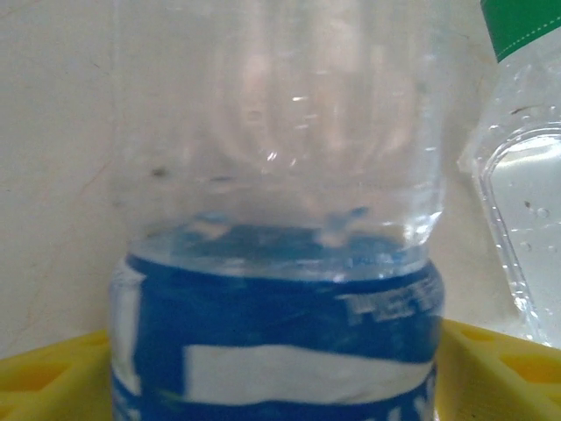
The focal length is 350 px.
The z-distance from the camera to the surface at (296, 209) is ten centimetres.
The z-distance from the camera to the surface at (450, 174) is eleven centimetres.
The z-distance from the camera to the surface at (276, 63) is ten centimetres.
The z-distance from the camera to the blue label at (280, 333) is six centimetres.
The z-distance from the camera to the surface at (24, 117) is nine centimetres.
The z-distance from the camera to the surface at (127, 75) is nine centimetres.
